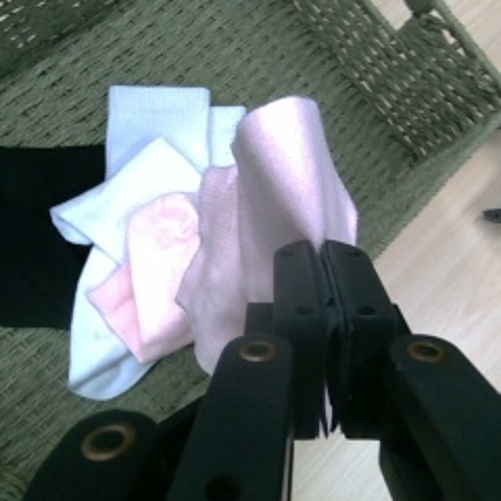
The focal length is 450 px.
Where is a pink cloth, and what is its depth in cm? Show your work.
Location: (134, 299)
Edges: (136, 357), (149, 203)
Size in the image = √((149 − 136)² + (357 − 203)²) = 155 px
Actual size ≈ 9.5 cm
Depth = focal length × actual size / size in the image = 450 × 9.5 / 155 = 27.6 cm
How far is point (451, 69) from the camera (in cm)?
29.6
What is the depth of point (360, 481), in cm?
34.8
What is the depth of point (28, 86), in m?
0.309
